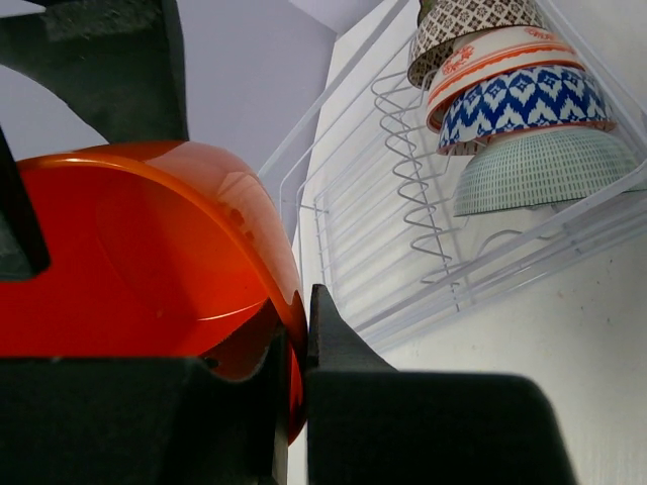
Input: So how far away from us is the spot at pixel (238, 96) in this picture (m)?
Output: 0.668
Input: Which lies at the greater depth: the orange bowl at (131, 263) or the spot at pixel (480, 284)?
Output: spot at pixel (480, 284)
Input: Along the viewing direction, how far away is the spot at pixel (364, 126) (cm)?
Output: 60.6
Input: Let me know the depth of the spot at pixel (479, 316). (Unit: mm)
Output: 359
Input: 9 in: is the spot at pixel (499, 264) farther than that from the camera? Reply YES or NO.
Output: YES.
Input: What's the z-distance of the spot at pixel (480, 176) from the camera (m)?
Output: 0.249
